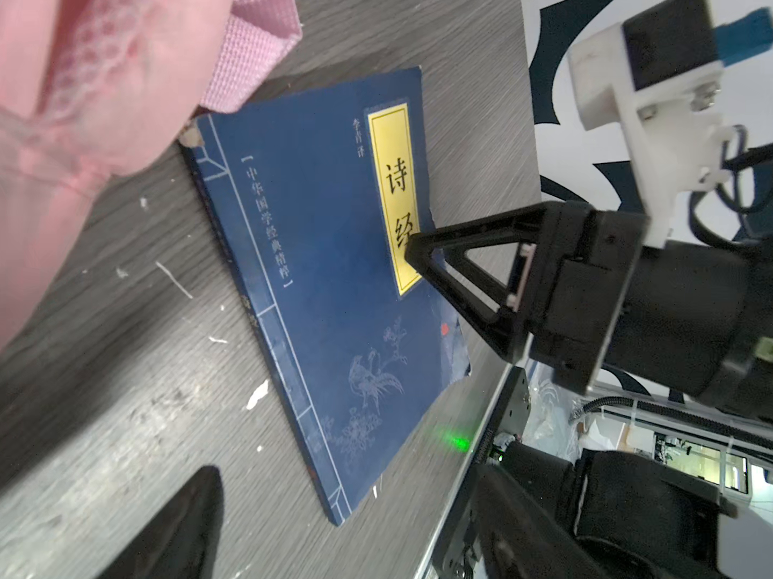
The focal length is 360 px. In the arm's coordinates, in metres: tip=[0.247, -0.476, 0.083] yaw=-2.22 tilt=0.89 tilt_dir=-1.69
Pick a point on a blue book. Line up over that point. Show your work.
Blue book: pixel (309, 166)
Going straight down, the gripper lands at: (216, 420)
Offset right in the image ≈ 0.035 m
Offset up in the image ≈ 0.093 m
Image right, in the arm's axes = (cos(yaw), sin(yaw)) = (cos(-2.22), sin(-2.22)) = (-0.605, -0.797)
Image up, in the arm's axes = (-sin(yaw), cos(yaw)) = (0.797, -0.605)
Move = offset right × image right + offset up × image up = 0.035 × (-0.605, -0.797) + 0.093 × (0.797, -0.605) = (0.053, -0.084) m
Goal = tip + move = (0.247, -0.476) + (0.053, -0.084) = (0.300, -0.560) m
Length of the move = √(0.053² + (-0.084)²) = 0.099 m
Lined up before the move (within 0.02 m)? 0.099 ≥ 0.02, so no
